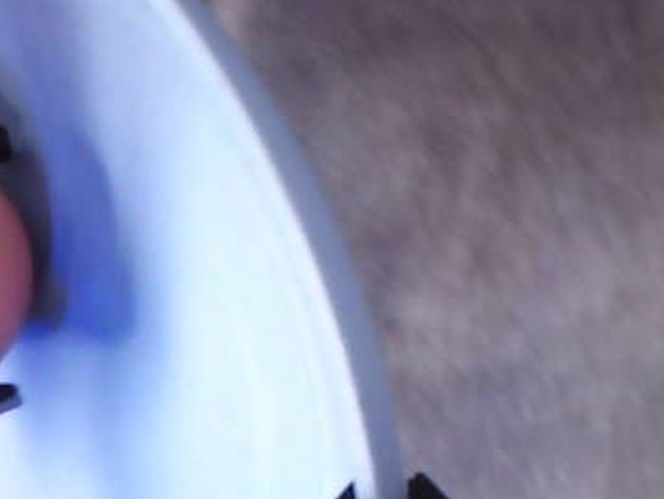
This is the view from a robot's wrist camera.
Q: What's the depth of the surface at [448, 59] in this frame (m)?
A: 0.225
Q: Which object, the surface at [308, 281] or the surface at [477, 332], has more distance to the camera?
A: surface at [477, 332]
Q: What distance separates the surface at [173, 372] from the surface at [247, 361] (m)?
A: 0.022
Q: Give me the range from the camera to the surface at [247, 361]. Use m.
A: 0.138
